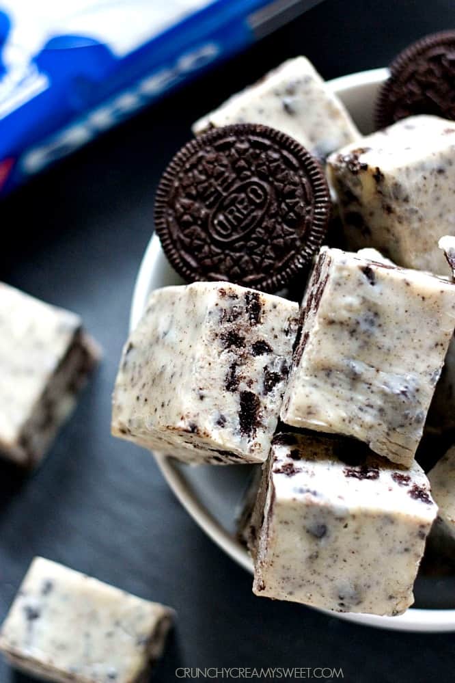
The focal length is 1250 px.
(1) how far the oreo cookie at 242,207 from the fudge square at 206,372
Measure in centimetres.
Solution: Approx. 5.5 centimetres.
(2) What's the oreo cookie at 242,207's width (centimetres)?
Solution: Approx. 4.6 centimetres.
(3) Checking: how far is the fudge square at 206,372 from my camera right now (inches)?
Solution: Approx. 11.8 inches.
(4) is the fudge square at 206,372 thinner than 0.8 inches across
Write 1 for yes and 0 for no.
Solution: 0
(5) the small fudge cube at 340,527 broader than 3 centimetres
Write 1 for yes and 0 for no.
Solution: 1
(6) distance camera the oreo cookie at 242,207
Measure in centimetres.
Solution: Approx. 33.2 centimetres.
